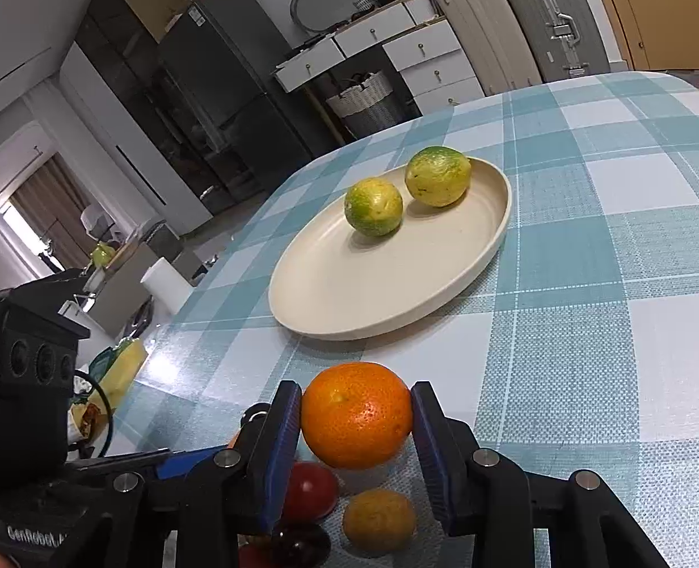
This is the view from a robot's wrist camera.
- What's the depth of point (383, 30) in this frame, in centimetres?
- about 135.0 centimetres
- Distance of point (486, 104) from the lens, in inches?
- about 16.8 inches
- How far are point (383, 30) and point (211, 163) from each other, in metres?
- about 1.749 metres
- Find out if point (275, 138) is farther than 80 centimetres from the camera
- yes
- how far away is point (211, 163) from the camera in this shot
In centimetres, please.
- about 253.8 centimetres
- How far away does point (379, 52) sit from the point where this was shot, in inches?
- about 63.5 inches
